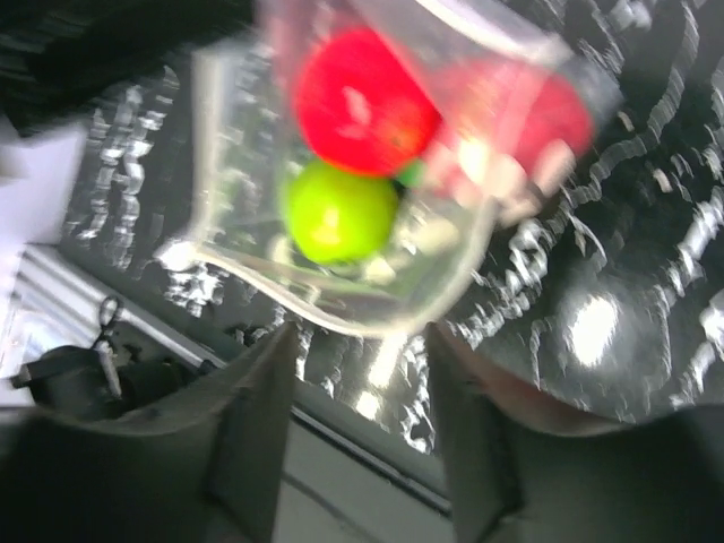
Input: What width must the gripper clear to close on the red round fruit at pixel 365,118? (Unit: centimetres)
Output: 6.6 cm
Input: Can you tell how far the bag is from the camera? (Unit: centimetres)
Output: 22.9 cm
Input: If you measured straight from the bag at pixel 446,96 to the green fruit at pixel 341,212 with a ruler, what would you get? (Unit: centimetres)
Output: 9.7 cm
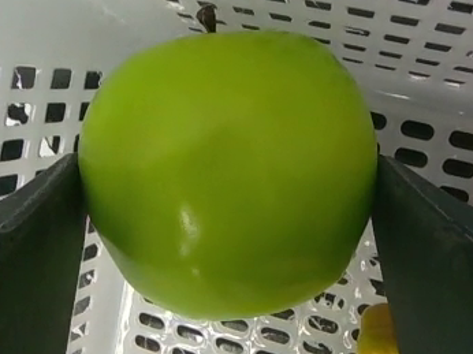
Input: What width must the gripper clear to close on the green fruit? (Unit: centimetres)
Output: 6.8 cm
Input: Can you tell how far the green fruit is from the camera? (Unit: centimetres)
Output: 11.1 cm
